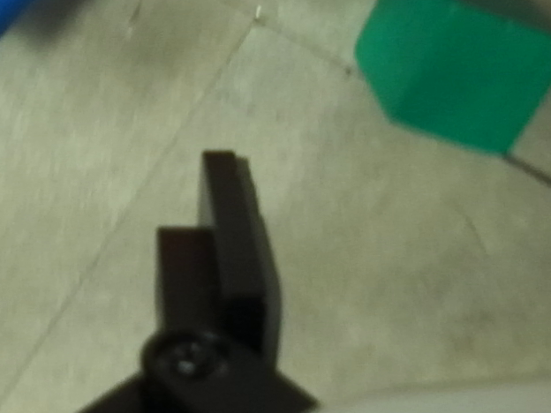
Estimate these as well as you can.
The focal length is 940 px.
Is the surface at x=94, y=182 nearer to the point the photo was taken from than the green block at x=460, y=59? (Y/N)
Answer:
N
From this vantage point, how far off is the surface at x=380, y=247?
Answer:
298 mm
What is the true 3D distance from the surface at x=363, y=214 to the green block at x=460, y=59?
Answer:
79 mm
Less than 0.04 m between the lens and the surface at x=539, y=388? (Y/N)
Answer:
N
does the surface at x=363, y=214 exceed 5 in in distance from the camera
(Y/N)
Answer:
Y
